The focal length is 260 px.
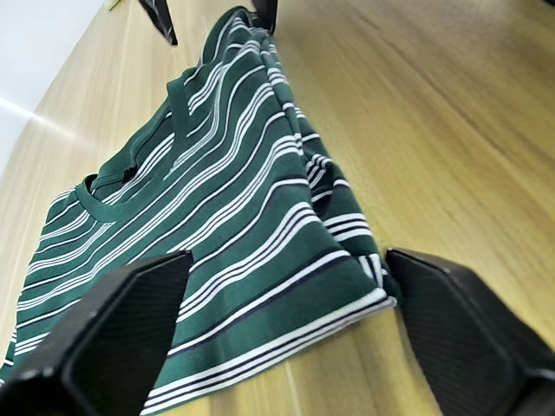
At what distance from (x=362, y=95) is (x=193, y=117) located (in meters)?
0.13

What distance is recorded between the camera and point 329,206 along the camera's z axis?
111 millimetres

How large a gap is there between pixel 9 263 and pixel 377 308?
47.6 centimetres

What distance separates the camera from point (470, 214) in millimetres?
94

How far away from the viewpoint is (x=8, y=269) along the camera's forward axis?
1.122ft

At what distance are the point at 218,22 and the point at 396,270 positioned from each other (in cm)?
22.9

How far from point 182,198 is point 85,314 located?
0.13 metres

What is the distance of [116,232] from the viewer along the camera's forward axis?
0.21m

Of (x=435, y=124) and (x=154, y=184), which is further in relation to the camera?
(x=154, y=184)

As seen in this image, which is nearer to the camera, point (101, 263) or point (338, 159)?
point (338, 159)

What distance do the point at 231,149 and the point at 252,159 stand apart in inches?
0.95

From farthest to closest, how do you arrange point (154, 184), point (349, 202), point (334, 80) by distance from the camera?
point (154, 184)
point (334, 80)
point (349, 202)

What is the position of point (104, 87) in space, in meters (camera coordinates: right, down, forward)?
(-0.262, -0.204, 0.388)

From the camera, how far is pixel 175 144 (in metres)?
0.20

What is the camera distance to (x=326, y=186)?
0.12m

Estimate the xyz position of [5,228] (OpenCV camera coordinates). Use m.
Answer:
(-0.442, 0.004, 0.414)

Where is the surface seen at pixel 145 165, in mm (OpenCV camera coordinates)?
(-114, -50, 219)

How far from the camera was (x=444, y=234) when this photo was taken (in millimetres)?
96

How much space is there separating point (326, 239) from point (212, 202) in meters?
0.08

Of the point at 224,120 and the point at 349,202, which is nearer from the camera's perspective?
the point at 349,202

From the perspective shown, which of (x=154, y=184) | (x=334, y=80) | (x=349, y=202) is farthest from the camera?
(x=154, y=184)

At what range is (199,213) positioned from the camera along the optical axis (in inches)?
6.28

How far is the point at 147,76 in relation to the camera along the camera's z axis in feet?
1.00
